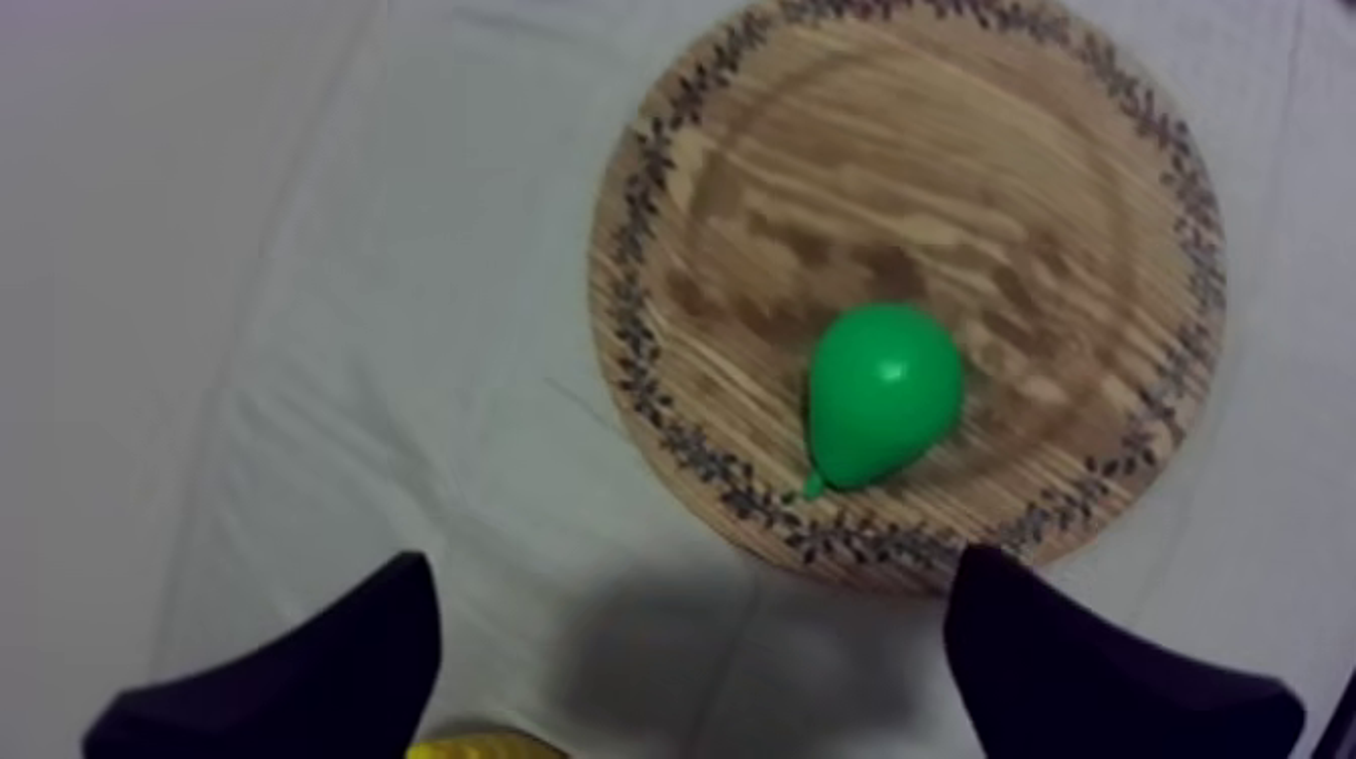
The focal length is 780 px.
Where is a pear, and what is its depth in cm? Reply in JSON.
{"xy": [882, 394], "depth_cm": 33.0}
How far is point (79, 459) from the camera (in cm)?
37.9
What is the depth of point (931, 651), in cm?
36.5
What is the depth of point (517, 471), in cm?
43.8
